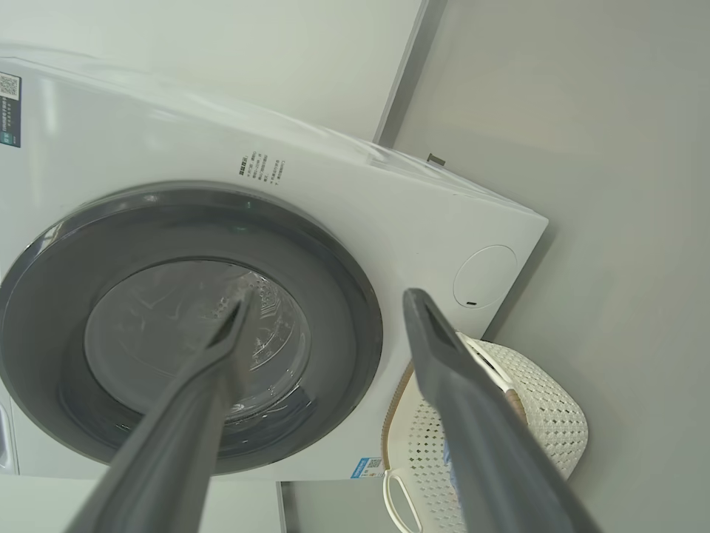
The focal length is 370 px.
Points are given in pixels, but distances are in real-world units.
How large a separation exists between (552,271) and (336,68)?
740 mm

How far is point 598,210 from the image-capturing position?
20.03 inches

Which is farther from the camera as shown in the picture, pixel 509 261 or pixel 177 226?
pixel 509 261

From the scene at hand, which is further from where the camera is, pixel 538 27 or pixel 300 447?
pixel 538 27

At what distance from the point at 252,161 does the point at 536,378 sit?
0.419m

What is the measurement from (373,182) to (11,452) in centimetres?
64.7

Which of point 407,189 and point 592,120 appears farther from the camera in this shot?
point 592,120

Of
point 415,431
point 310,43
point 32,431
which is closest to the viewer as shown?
point 32,431

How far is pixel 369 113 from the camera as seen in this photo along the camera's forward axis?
103.1cm

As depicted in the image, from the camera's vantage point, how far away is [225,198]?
35.1 centimetres

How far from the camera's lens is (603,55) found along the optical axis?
54.2 cm

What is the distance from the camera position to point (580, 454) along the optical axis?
434 mm

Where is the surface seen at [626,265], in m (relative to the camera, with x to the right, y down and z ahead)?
(0.325, -0.001, 0.464)

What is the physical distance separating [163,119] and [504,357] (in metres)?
0.474

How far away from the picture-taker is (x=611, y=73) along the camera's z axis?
1.723 feet

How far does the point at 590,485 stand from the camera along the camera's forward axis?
44.1 cm

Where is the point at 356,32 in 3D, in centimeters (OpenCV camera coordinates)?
(-0.2, -58.6, 94.5)

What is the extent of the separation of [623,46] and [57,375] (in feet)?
2.781

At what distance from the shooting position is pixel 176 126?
0.352 m

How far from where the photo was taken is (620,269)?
469 mm

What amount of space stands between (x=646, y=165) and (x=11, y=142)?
2.260ft

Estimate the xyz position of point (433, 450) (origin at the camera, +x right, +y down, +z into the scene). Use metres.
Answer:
(0.136, 0.321, 0.624)

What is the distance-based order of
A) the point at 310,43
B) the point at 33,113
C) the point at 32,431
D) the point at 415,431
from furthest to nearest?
1. the point at 310,43
2. the point at 415,431
3. the point at 32,431
4. the point at 33,113
